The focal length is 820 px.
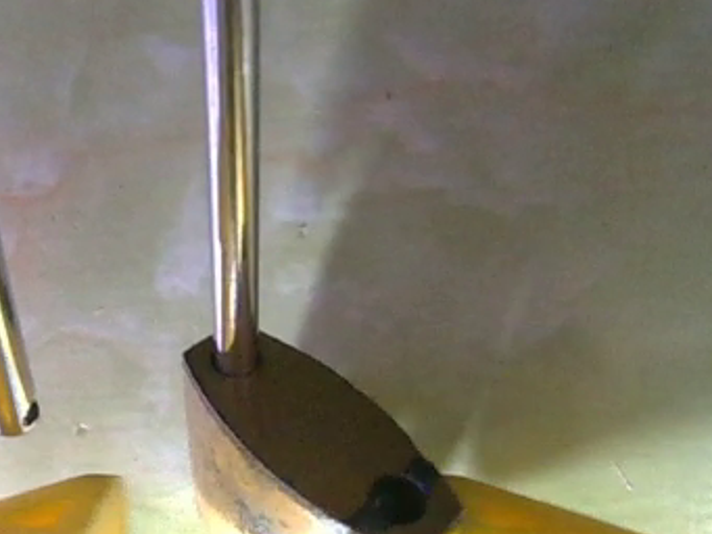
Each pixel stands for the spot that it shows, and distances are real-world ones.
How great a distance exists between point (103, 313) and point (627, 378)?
0.063 meters

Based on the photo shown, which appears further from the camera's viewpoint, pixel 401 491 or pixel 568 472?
pixel 568 472

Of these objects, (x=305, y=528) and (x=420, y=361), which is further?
(x=420, y=361)

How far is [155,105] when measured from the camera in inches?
3.93

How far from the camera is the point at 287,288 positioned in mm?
100

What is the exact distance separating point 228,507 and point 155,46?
0.182ft

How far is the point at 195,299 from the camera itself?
0.335 feet

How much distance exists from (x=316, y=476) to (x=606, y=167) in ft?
0.153

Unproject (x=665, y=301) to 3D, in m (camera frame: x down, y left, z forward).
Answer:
(0.004, -0.033, 0.094)

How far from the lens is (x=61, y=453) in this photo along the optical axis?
108 mm

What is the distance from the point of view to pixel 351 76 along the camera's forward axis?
3.77 inches

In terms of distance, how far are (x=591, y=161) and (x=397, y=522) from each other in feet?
0.148

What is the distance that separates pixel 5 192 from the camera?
0.342 feet

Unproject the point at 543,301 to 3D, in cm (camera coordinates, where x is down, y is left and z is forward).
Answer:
(0.4, -2.1, 9.6)

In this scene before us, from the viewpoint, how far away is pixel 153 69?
0.099m

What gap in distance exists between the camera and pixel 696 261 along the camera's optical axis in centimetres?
9.3

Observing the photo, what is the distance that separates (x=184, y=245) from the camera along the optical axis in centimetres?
10.1

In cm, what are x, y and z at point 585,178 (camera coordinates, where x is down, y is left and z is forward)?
(-1.0, -2.5, 9.3)

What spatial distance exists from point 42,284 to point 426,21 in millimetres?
59

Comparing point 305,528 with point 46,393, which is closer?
point 305,528

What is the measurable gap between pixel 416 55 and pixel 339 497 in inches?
1.96
